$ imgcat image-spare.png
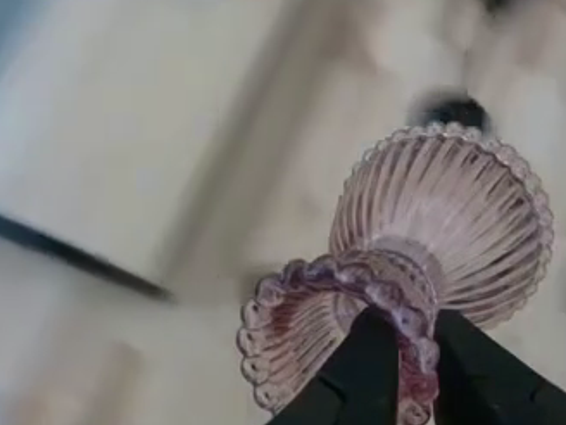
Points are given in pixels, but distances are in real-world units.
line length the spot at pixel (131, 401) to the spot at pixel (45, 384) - 2.9 inches
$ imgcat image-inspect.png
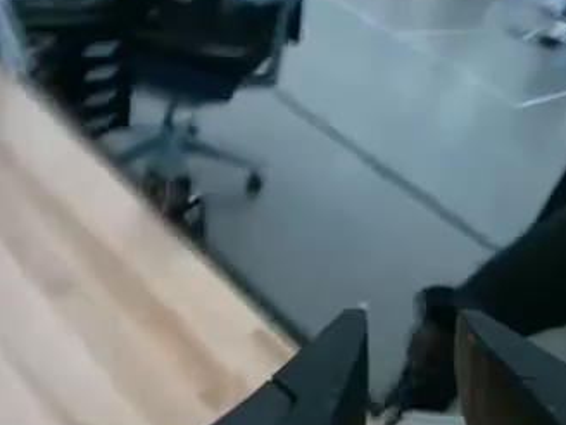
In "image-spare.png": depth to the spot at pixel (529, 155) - 19.5 inches
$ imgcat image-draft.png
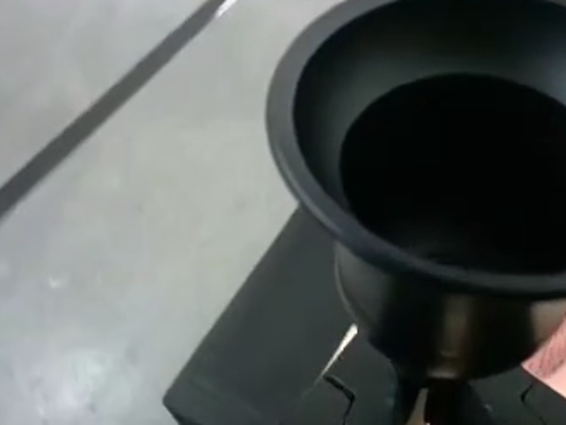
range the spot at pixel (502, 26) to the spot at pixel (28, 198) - 65.6 inches
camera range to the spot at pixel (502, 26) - 2.8 inches
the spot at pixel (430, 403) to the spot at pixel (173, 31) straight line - 77.2 inches
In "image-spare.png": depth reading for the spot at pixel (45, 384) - 18.8 inches
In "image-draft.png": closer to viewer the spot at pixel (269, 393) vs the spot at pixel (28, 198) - the spot at pixel (269, 393)
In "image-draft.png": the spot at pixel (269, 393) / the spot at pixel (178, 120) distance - 45.4 inches
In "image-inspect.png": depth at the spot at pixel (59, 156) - 22.4 inches
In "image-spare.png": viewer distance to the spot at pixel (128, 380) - 18.6 inches
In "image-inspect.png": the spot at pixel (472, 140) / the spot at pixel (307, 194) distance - 38.3 inches
